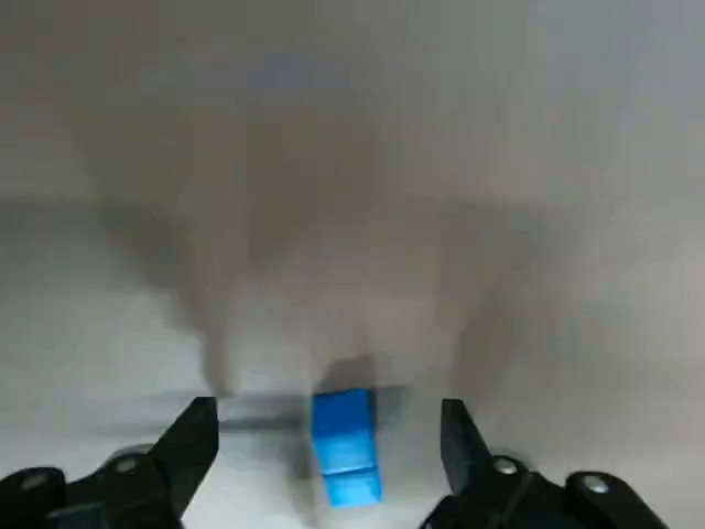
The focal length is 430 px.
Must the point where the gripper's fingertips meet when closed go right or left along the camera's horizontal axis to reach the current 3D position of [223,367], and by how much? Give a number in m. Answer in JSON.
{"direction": "left", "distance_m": 0.036}

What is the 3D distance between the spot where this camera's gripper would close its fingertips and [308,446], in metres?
0.02

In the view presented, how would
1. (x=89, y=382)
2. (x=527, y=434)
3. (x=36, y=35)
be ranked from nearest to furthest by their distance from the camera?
(x=36, y=35) → (x=89, y=382) → (x=527, y=434)

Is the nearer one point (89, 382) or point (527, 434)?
point (89, 382)

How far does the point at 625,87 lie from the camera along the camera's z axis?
0.378 feet

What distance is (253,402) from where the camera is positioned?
0.15 m

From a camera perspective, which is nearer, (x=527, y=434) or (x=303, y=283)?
(x=303, y=283)

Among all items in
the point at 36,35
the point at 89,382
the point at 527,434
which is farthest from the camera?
the point at 527,434

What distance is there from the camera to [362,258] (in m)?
0.13

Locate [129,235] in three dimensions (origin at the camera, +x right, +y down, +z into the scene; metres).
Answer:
(-0.065, -0.010, 0.122)

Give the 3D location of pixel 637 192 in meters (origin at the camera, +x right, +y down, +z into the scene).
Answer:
(0.086, -0.024, 0.129)

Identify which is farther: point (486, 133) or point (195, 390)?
point (195, 390)

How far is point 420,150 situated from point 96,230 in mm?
94

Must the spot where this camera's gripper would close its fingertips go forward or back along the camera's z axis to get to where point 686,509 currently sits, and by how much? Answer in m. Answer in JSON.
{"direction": "forward", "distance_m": 0.046}

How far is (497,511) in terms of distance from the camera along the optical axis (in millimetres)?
77

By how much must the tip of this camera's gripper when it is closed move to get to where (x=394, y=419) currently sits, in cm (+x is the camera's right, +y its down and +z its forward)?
(2.4, 0.6, 0.6)

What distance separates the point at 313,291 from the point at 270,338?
23mm

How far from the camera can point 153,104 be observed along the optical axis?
0.354ft

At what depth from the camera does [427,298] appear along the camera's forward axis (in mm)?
140

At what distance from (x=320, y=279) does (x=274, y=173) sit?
3.5cm

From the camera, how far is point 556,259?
13.7 cm

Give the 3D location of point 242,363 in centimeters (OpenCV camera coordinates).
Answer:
(-3.8, 3.1, 14.5)

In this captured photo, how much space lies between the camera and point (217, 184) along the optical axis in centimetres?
11.8

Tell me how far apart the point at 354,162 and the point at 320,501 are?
142 millimetres

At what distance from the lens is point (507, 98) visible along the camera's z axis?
114mm

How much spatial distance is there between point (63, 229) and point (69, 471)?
99 mm
